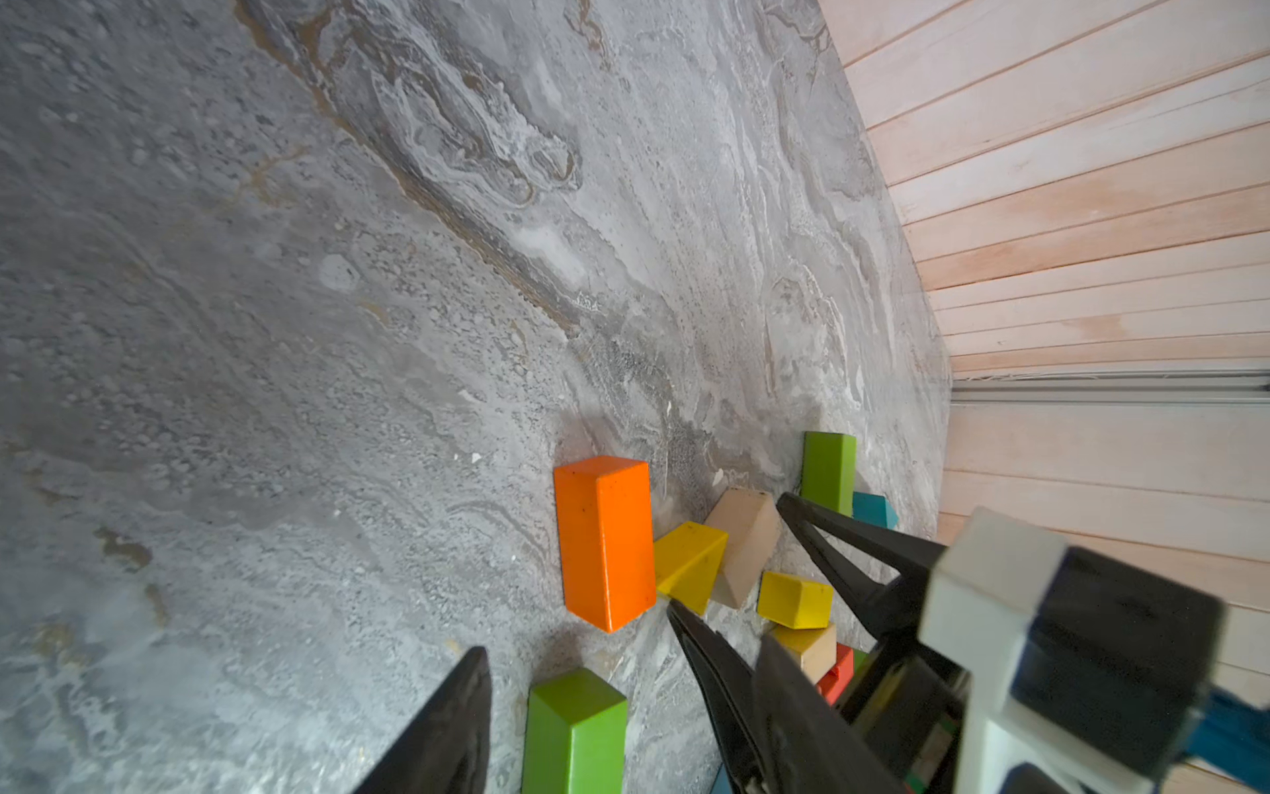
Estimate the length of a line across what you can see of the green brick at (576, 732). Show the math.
True span ~ 3.9 cm
Edge pixels: (526, 729), (625, 735)
Apparent span = sqrt((625 - 526)**2 + (735 - 729)**2) = 99 px
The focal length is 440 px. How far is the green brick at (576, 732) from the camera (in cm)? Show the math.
Distance = focal length * true span / apparent span = 440 * 3.9 / 99 = 17.3 cm
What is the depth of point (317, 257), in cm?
12.8
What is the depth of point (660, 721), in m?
0.237
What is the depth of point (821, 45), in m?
0.357
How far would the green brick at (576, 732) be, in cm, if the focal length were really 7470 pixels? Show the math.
Distance = focal length * true span / apparent span = 7470 * 3.9 / 99 = 294.3 cm
